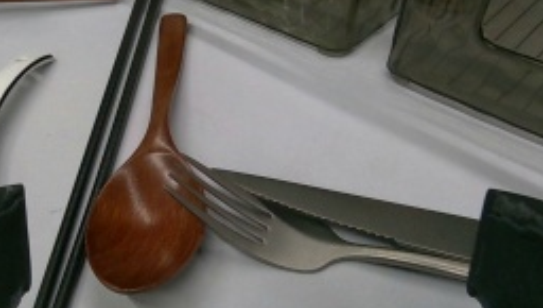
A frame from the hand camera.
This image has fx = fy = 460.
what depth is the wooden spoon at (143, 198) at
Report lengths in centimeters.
15.8 centimeters
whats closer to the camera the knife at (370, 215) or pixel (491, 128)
the knife at (370, 215)
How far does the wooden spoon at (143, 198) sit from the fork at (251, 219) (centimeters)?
3.9 centimeters
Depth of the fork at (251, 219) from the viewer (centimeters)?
16.5 centimeters
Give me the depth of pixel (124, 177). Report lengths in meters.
0.166 meters
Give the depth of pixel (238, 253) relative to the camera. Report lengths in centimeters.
16.2 centimeters
